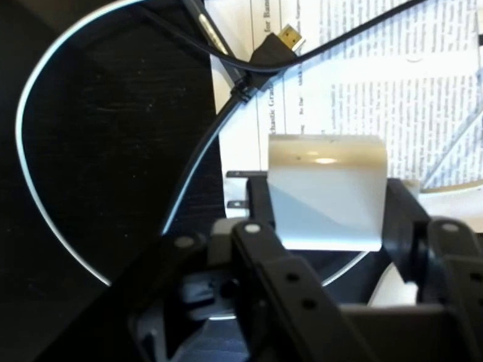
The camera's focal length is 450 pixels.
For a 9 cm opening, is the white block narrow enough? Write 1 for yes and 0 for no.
1
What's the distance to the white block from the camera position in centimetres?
16.0 cm
